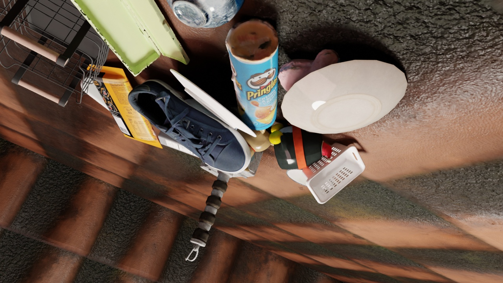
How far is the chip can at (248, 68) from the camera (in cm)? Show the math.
Edge pixels: (252, 19), (252, 129)
Physical span parallel to the image plane ≈ 18.4 cm
Span in pixels = 129 - 19 = 110 px
Focal length ≈ 360 px
Depth = focal length × physical span / span in pixels = 360 × 18.4 / 110 = 60.2 cm
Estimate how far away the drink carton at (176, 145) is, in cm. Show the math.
Edge pixels: (159, 132), (198, 157)
Physical span parallel to the image plane ≈ 13.3 cm
Span in pixels = √((198 - 159)² + (157 - 132)²) = 46 px
Depth = focal length × physical span / span in pixels = 360 × 13.3 / 46 = 104.1 cm
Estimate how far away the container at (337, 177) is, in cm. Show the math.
Edge pixels: (309, 190), (357, 149)
Physical span parallel to the image plane ≈ 13.4 cm
Span in pixels = √((357 - 309)² + (190 - 149)²) = 63 px
Depth = focal length × physical span / span in pixels = 360 × 13.4 / 63 = 76.6 cm
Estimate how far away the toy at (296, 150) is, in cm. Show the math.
Edge pixels: (273, 148), (331, 148)
Physical span parallel to the image plane ≈ 12.0 cm
Span in pixels = 331 - 273 = 58 px
Depth = focal length × physical span / span in pixels = 360 × 12.0 / 58 = 74.5 cm
